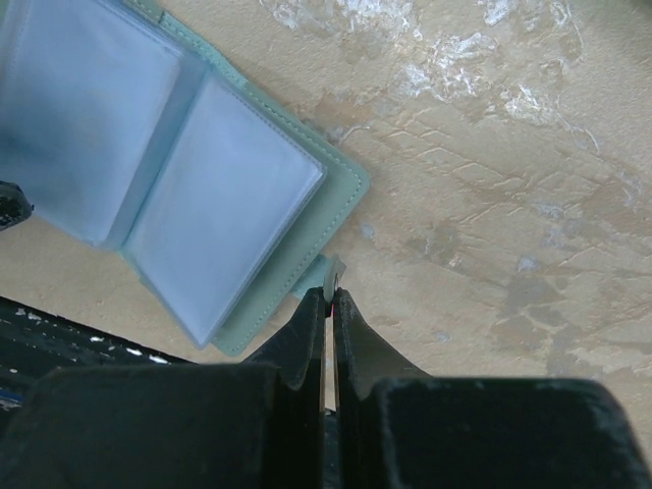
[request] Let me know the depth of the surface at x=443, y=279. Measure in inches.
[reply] ~7.5 in
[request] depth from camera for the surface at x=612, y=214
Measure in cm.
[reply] ~17.3 cm
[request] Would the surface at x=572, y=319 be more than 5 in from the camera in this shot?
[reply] yep
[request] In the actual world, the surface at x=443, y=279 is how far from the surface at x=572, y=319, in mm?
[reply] ~69 mm
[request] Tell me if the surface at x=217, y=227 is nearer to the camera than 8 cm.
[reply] nope
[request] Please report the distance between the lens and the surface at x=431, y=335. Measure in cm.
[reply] ~20.4 cm
